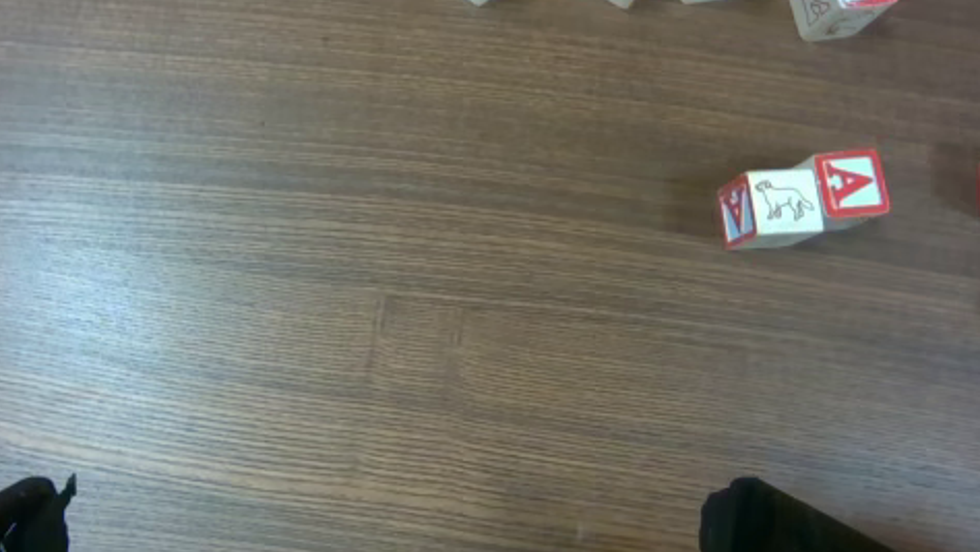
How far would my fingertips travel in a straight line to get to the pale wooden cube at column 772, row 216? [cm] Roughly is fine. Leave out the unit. 26
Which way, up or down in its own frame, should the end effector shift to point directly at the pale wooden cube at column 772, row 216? down
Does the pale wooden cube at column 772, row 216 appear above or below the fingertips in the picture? above
